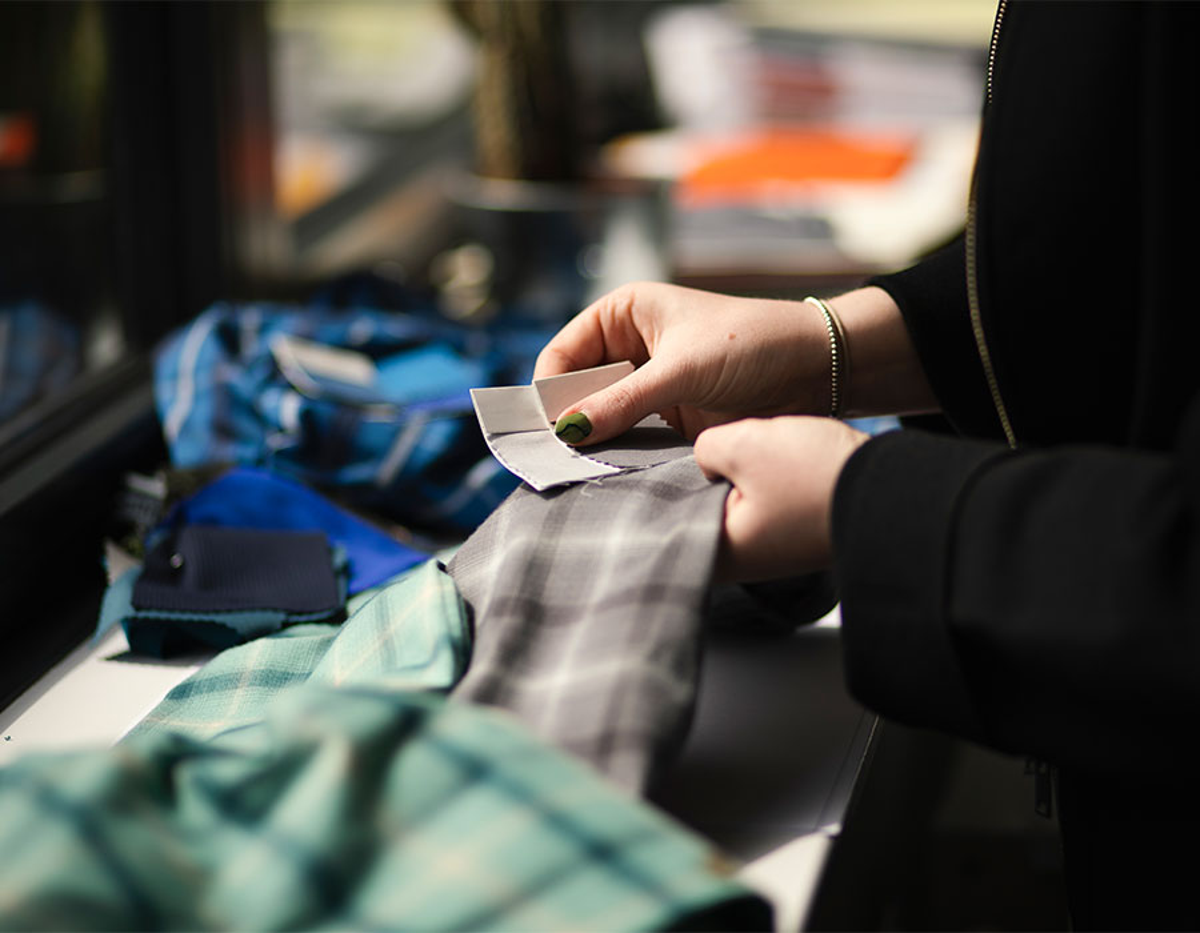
How long is the gold beaded bracelet at its longest point? A rough figure will do.
61 millimeters

What distance separates the gold beaded bracelet from the camera? A rough figure will do.
997 millimeters

Estimate how far from the lens the white paper seen at (535, 425) is. A rough figure will do.
972 millimeters

